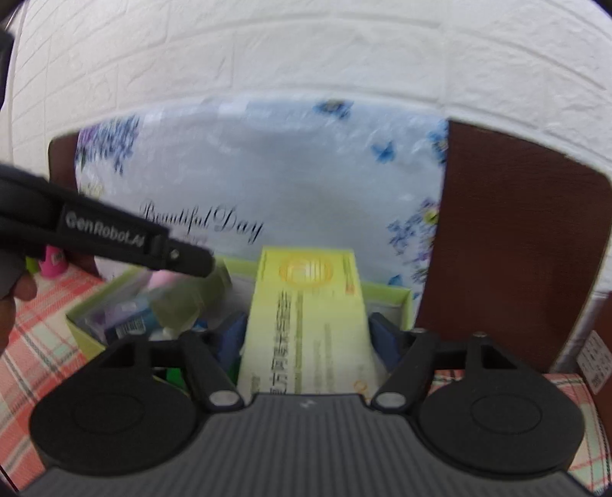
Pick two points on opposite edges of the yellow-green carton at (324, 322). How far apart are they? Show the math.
True span ≈ 5.6 cm
Edge pixels: (247, 324), (368, 322)
Span in pixels = √((368 - 247)² + (324 - 322)²) = 121 px
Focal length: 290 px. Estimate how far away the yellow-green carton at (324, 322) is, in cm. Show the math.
Depth = focal length × true span / span in pixels = 290 × 5.6 / 121 = 13.4 cm
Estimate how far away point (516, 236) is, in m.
0.202
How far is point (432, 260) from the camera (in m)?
0.235
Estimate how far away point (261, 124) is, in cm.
23.1
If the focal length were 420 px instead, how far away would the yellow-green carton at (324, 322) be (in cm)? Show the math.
Depth = focal length × true span / span in pixels = 420 × 5.6 / 121 = 19.4 cm
